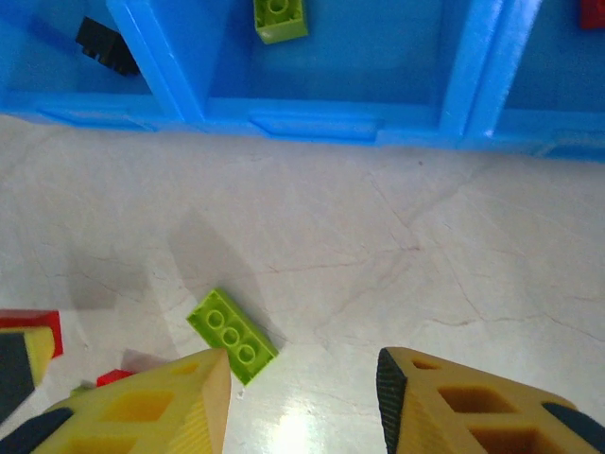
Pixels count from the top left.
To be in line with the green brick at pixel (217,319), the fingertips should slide 2 inches to the left.
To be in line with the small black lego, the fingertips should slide 6 inches to the left.
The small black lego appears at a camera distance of 10 inches.
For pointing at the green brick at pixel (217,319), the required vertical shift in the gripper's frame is down.
